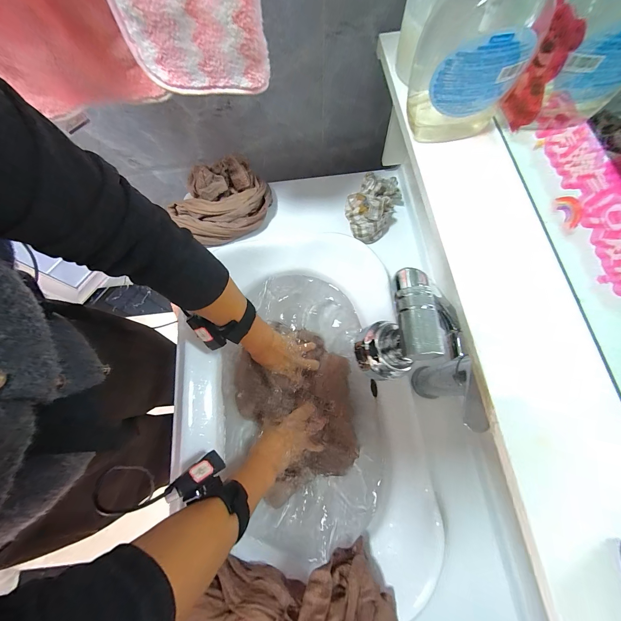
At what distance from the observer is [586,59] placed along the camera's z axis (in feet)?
0.78

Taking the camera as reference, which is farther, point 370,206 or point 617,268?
point 370,206

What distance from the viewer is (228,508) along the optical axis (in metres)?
0.31

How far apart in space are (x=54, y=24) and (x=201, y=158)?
30.2 cm

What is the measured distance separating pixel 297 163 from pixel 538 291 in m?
0.52

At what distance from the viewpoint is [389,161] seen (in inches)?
21.78

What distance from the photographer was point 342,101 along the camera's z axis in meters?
0.51

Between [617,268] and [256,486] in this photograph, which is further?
[256,486]

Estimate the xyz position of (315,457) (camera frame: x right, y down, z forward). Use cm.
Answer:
(0.8, 24.3, 44.6)

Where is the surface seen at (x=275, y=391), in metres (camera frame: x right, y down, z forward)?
(-0.062, 0.143, 0.475)

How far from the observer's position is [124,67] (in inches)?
11.90

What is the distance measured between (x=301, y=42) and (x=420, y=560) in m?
0.76

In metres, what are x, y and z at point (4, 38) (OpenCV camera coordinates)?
(-0.296, -0.264, 0.262)

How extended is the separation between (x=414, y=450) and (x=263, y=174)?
615 millimetres

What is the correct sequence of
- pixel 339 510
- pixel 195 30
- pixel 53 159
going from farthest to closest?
pixel 339 510 > pixel 195 30 > pixel 53 159

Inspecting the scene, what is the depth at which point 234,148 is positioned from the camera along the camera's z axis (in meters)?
0.55

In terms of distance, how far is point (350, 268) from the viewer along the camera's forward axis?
49.6cm

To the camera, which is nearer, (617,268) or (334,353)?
(617,268)

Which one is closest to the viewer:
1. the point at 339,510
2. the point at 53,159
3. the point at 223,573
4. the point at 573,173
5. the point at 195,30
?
the point at 53,159

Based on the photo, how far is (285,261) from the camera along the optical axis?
20.34 inches

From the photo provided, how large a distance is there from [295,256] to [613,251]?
1.331 feet

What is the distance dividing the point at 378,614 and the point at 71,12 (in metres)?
0.71

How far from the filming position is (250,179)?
51.3 centimetres
